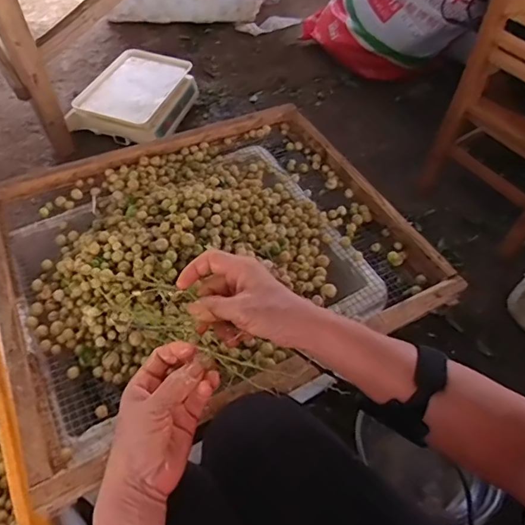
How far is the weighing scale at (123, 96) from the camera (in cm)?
134.3
